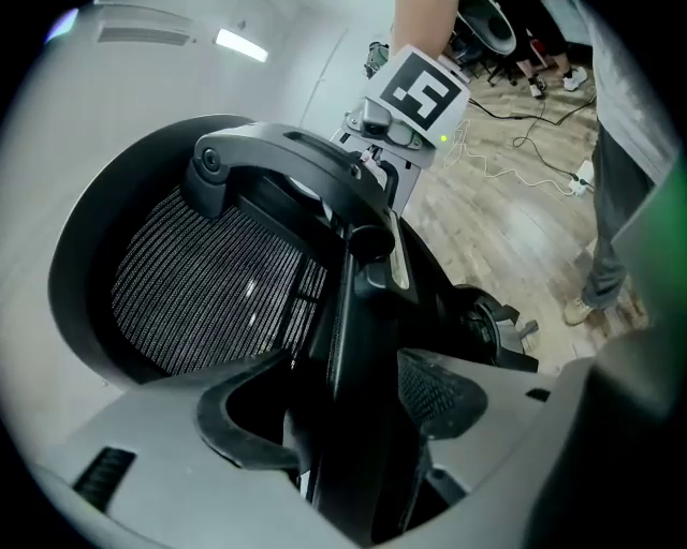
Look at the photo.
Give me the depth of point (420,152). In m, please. 0.152m
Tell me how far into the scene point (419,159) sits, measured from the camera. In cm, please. 15.7cm
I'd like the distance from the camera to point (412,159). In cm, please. 15.7cm
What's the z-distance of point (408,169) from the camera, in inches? 6.5in
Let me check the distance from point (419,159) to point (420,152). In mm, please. 8mm
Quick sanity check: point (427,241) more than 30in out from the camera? yes
